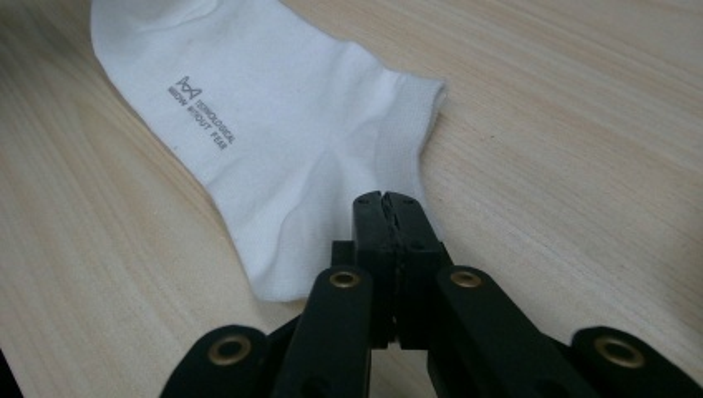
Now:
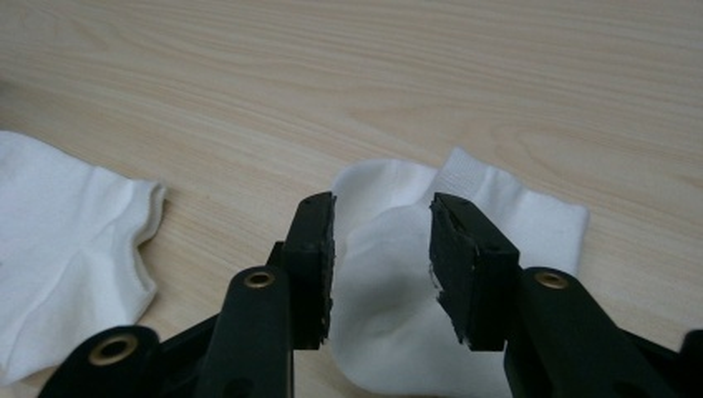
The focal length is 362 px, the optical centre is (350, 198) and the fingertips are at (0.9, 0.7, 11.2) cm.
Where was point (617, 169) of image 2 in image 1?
out of view
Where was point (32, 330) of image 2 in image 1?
[295, 243]
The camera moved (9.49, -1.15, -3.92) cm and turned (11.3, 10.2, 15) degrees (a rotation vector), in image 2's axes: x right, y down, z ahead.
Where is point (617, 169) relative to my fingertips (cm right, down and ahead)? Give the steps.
Same point in image 1: out of view, so can't triangulate
Depth: about 16.3 cm
Right of the camera: about 12.2 cm
Down from the camera: about -1.3 cm
From the fingertips = (right, down, depth) - fingertips = (12.2, -1.3, 16.3) - (0.9, 0.7, 11.2) = (11.3, -2.0, 5.1) cm
Is that point where the fingertips would close? no
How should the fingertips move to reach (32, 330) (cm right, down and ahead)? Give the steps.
Same point in image 1: (295, 243)
Lens distortion: small
With the camera's turn undone = (295, 243) rotated by (-11.3, -10.2, -15) degrees = (247, 344)
Shift in x = 247 - 32 = 215 px
Pixels from centre = 247 - 350 = -103 px
Depth = (focal length * move right - pixels from centre * move ahead) / shift = (362 * 9.49 - (-103) * (-3.92)) / 215 = (3435.38 - 403.76) / 215 = 3031.62 / 215 = 14.1 cm
Right of the camera = (x - centre x) * depth / focal length = (32 - 350) * 14.1 / 362 = -12.4 cm
Down from the camera = (y - centre y) * depth / focal length = (330 - 198) * 14.1 / 362 = 5.1 cm
From the fingertips = (right, down, depth) - fingertips = (-12.4, 5.1, 14.1) - (0.9, 0.7, 11.2) = (-13.3, 4.4, 2.9) cm
Is that point where the fingertips would close? no
